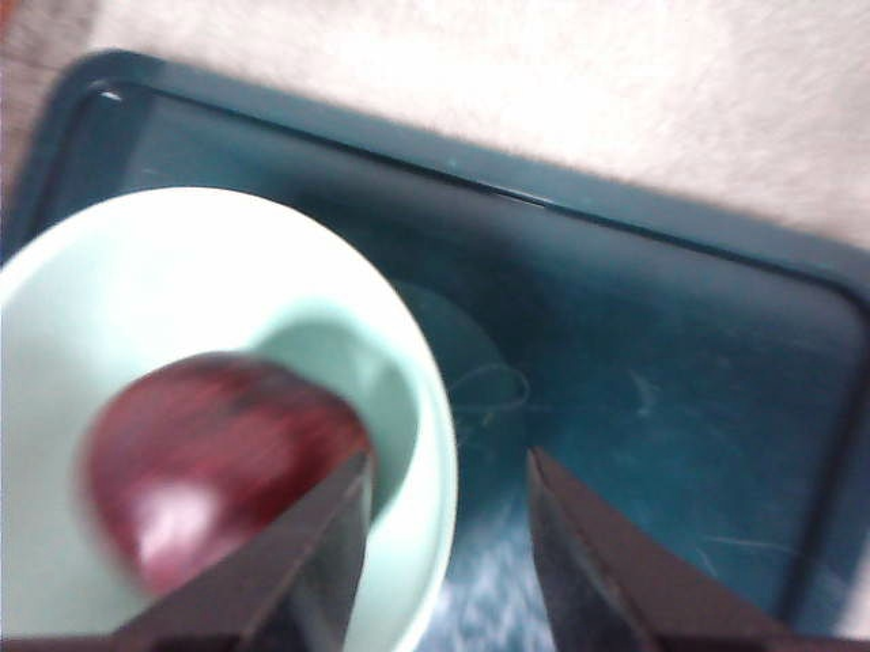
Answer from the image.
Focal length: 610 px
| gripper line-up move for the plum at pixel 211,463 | left by 48 mm, then up by 2 mm |
